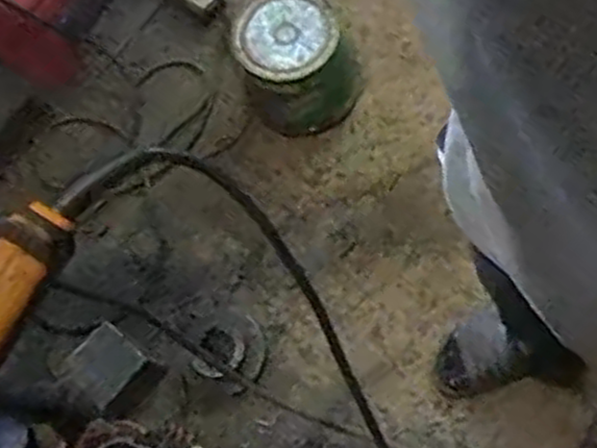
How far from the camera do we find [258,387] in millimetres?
1260

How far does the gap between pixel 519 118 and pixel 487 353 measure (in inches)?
37.67

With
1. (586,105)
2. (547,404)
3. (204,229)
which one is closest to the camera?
(586,105)

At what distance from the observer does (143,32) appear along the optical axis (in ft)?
4.775

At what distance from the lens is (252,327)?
4.177 feet

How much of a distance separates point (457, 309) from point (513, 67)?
1.013 m

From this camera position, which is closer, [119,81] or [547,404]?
[547,404]

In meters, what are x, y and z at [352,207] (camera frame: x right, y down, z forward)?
(0.092, -0.027, 1.354)

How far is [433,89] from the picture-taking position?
4.561 ft

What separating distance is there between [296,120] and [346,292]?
295 mm

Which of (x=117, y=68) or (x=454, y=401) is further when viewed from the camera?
(x=117, y=68)

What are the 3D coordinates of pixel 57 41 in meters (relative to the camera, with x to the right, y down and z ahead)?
(-0.411, -0.314, 1.405)

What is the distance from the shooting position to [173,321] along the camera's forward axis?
128.7 cm

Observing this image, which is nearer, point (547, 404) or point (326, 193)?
point (547, 404)

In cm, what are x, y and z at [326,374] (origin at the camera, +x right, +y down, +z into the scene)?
(4.5, 23.7, 126.3)

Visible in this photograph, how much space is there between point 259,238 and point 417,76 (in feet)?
1.280

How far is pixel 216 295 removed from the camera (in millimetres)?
1311

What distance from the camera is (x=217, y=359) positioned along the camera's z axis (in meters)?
1.266

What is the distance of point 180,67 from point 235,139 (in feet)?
0.591

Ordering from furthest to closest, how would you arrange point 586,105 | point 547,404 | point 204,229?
point 204,229, point 547,404, point 586,105

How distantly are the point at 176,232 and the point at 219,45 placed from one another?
0.373 meters

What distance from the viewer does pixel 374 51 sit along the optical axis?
141.4cm

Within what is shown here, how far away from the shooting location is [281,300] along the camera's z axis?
4.302 feet
